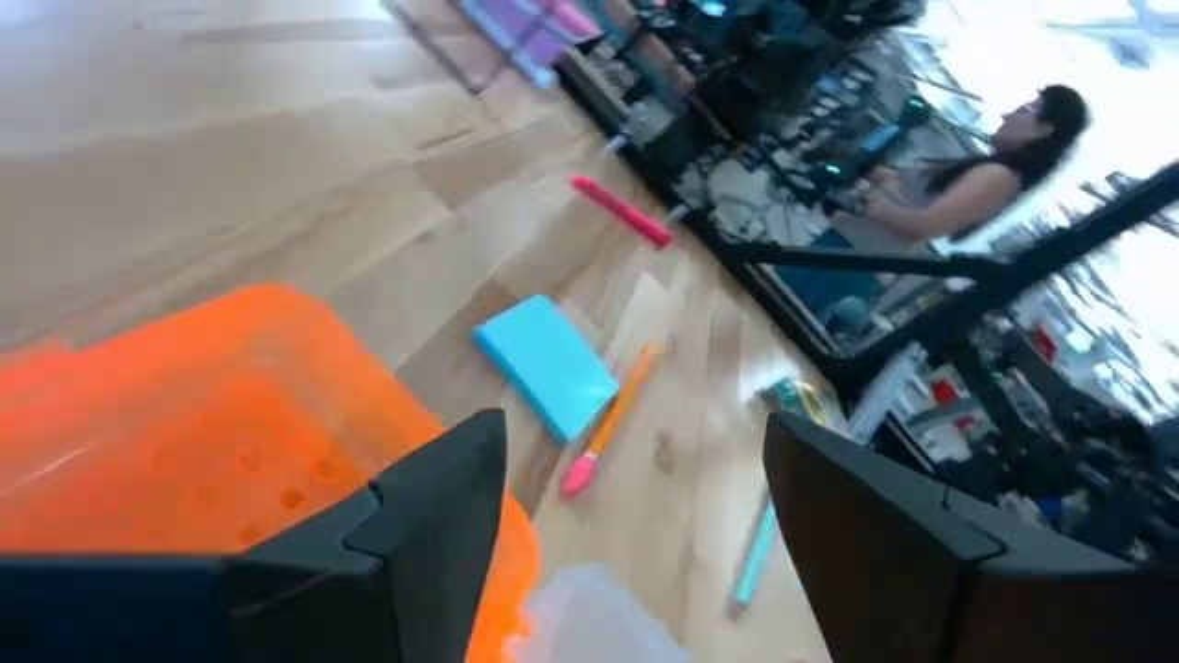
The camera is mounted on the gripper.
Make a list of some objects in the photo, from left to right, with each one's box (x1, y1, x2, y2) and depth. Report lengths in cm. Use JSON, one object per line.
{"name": "orange plastic basket", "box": [0, 285, 540, 661], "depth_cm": 19.0}
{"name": "blue sticky note pad", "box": [473, 295, 619, 442], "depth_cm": 33.8}
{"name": "orange pencil", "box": [560, 344, 661, 497], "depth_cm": 30.2}
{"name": "red marker", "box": [571, 175, 672, 249], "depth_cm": 61.8}
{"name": "teal pen", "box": [731, 494, 777, 608], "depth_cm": 39.4}

